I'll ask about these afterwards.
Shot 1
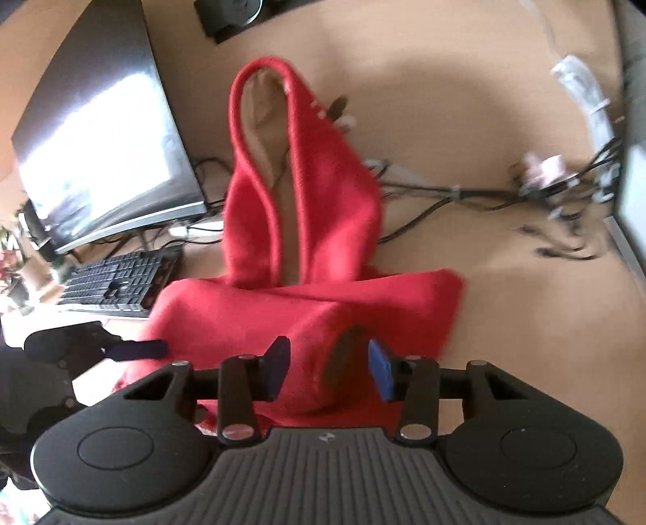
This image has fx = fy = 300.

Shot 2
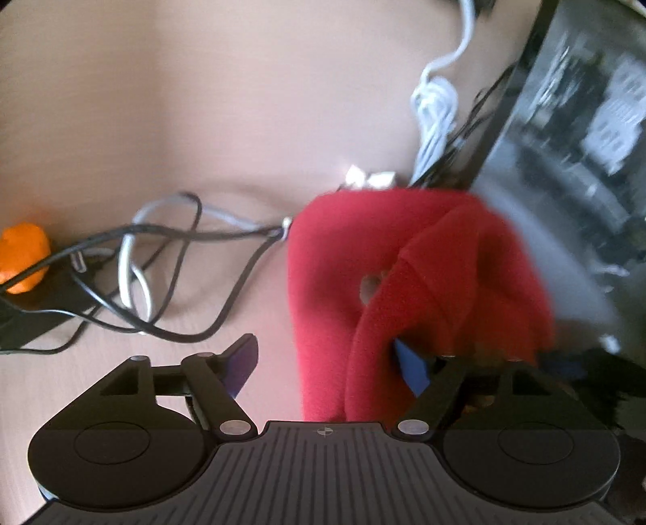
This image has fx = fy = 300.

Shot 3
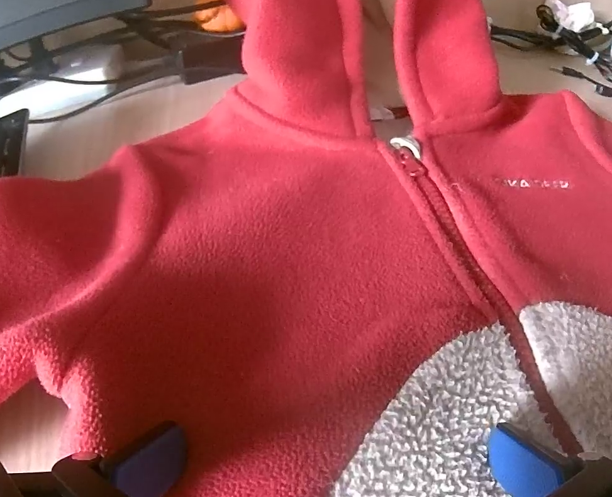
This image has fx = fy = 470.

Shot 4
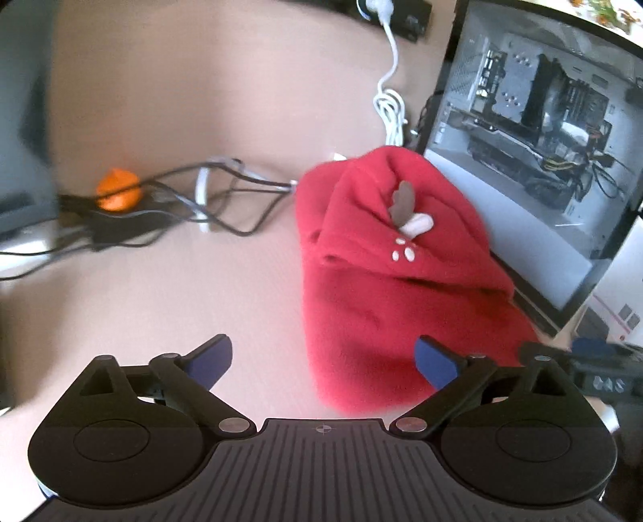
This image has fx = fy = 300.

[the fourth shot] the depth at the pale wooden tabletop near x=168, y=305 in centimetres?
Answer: 24.8 centimetres.
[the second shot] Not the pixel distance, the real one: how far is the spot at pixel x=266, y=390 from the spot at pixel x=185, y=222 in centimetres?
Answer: 17.3 centimetres.
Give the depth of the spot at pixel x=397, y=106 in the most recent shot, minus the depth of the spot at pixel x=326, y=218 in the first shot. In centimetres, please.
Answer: 16.6 centimetres.
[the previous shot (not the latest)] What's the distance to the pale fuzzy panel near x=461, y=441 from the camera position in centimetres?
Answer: 14.0 centimetres.
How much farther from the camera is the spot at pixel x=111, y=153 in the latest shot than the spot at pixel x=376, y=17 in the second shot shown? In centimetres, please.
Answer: 8.4 centimetres.
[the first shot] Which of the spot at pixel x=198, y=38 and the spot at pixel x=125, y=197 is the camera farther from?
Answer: The spot at pixel x=125, y=197.
